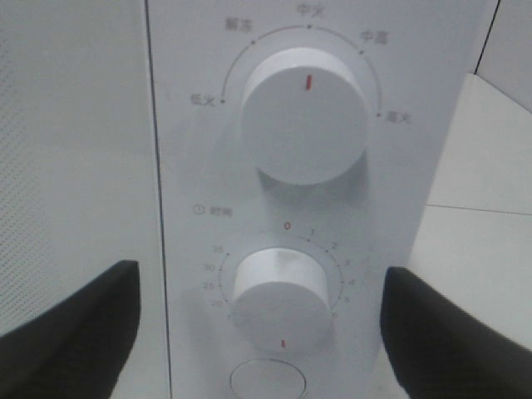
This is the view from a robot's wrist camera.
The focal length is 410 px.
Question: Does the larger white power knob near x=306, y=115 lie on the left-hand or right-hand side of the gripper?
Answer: right

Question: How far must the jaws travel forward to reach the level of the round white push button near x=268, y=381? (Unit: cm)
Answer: 4.7 centimeters

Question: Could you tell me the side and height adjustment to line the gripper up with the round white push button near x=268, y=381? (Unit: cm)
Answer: 0.2 centimeters to the right / 8.1 centimeters down

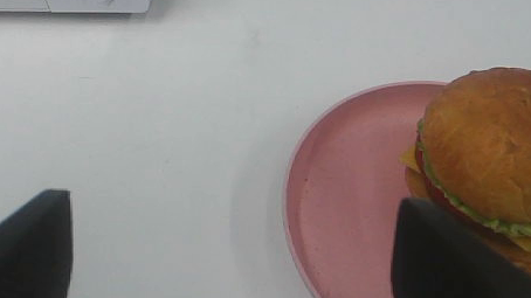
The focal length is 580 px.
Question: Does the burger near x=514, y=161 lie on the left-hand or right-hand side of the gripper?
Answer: right

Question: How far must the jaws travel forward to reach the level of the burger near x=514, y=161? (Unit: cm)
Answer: 15.3 centimeters

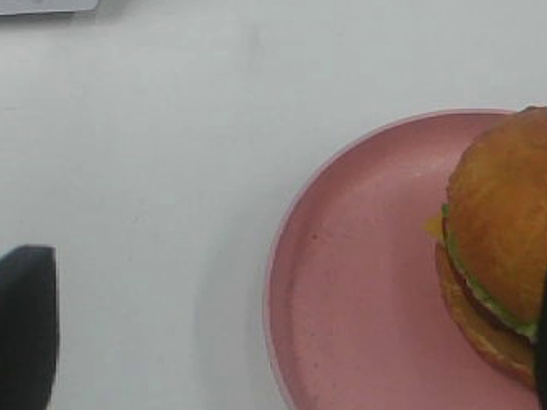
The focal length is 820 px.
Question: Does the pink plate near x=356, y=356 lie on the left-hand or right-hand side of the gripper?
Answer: right

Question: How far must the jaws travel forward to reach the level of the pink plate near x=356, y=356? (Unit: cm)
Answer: 20.0 centimeters

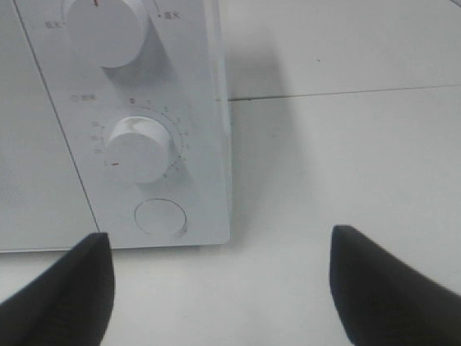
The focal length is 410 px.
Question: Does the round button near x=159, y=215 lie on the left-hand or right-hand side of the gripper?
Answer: left

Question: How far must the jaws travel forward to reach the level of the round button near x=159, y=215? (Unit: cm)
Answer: 14.6 centimeters

